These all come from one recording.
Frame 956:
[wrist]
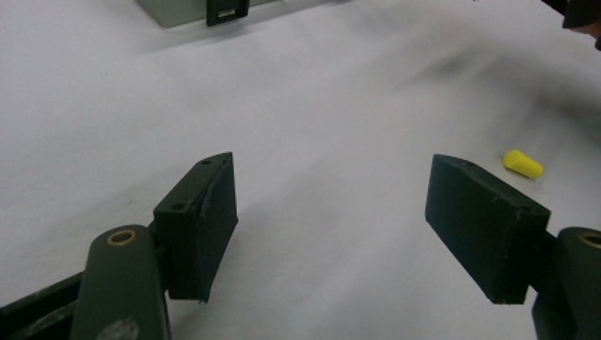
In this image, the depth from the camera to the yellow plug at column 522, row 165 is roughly one hundred ninety-five millimetres.
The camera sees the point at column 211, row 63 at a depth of one hundred sixty-six millimetres.
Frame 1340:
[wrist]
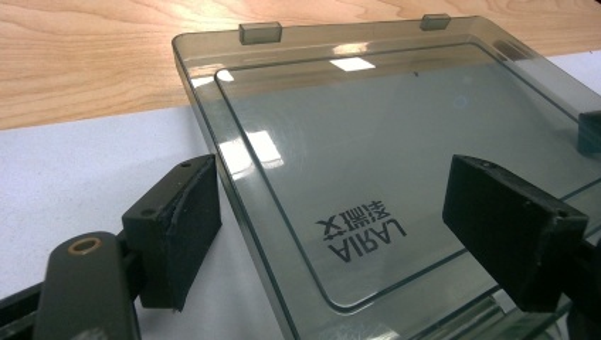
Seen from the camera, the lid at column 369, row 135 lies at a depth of one hundred thirty-one millimetres.
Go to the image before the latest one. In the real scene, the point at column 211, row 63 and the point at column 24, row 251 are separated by one hundred fifteen millimetres, point to point.
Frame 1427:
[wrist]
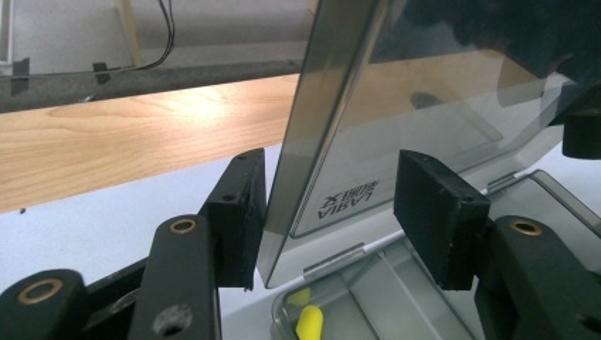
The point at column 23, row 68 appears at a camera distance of one thousand one hundred eighty-nine millimetres.
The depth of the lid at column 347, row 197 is one hundred nine millimetres.
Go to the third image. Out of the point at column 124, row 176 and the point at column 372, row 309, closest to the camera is the point at column 372, row 309.
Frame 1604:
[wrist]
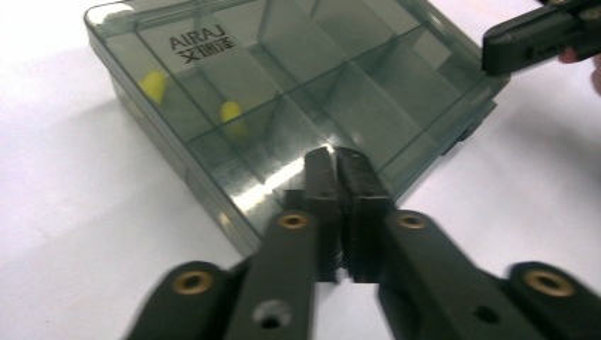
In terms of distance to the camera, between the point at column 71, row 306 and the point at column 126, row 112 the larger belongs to the point at column 126, row 112.
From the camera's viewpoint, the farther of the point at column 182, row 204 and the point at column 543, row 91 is the point at column 543, row 91.
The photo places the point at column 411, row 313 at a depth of fifty-nine millimetres.
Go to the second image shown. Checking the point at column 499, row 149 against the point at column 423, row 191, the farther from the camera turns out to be the point at column 499, row 149.
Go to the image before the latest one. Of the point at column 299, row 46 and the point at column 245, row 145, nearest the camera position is the point at column 245, row 145.
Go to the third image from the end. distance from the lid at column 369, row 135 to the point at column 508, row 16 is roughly two hundred sixty-seven millimetres
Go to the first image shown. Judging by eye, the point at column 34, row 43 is one hundred thirty-seven millimetres from the camera.
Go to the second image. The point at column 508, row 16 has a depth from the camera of two hundred ninety millimetres.
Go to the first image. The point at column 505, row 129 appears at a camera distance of two hundred twenty-six millimetres.
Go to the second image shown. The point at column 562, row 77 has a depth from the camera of two hundred fourteen millimetres.
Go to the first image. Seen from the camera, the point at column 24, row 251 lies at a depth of ninety-seven millimetres.
